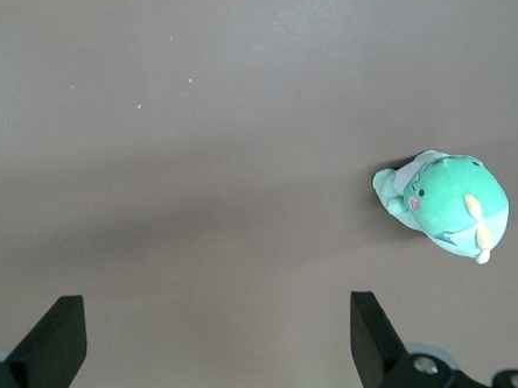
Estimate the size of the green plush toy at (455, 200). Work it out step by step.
Actual size ≈ 14.3 cm
Edge pixels: (402, 168), (504, 230)
Size in pixels = √((504 - 402)² + (230 - 168)²) = 119 px
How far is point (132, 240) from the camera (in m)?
0.667
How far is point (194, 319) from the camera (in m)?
0.685
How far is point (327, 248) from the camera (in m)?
0.668
